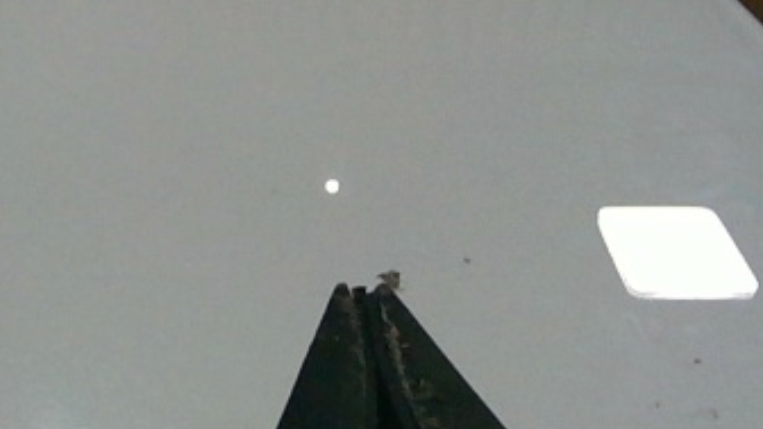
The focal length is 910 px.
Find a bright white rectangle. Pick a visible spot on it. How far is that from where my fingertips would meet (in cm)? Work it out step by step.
Where the fingertips would meet: at (326, 304), depth ≈ 10.0 cm
Bright white rectangle: at (671, 250), depth ≈ 50.5 cm
Forward = object depth - fingertip depth = 50.5 - 10.0 = 40.5 cm
Right of the fingertips ≈ 22.5 cm
Down from the fingertips ≈ 6.1 cm
Straight-line distance = √(forward² + right² + down²) = √(40.5² + 22.5² + 6.1²) = 46.7 cm
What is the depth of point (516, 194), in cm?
55.2
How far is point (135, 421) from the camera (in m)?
0.406
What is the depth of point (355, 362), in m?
0.084
